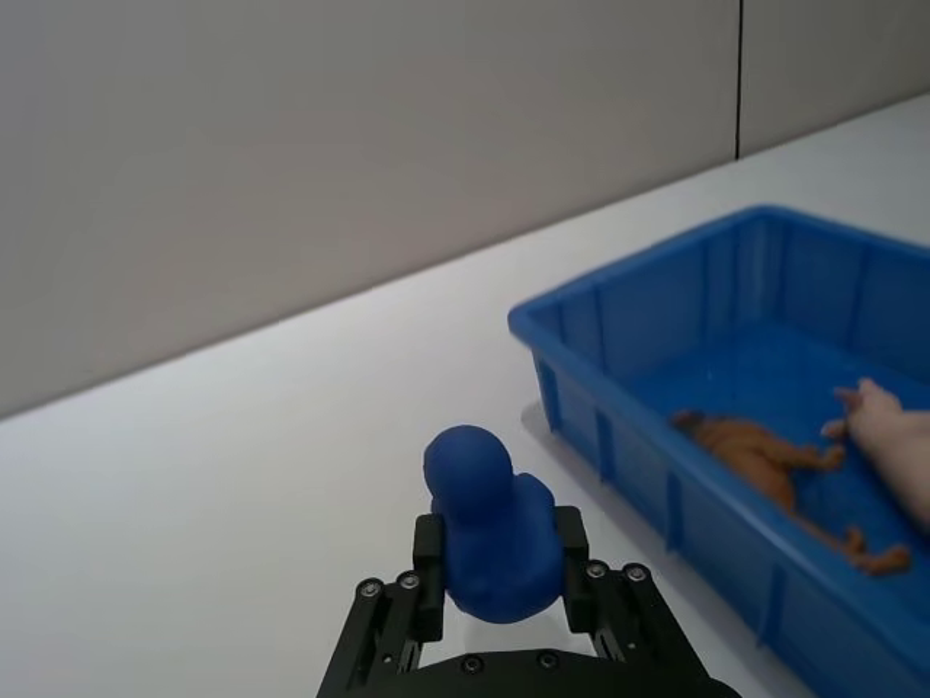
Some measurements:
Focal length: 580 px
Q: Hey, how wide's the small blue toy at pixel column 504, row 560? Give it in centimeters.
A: 3.2 cm.
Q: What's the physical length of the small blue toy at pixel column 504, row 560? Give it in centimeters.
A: 5.5 cm.
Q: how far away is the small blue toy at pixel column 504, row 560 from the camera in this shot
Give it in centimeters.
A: 15.7 cm.
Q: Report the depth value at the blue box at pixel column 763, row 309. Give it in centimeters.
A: 33.5 cm.
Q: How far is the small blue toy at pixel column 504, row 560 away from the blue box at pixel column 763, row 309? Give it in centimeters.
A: 25.4 cm.
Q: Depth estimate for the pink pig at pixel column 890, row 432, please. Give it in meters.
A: 0.222 m.
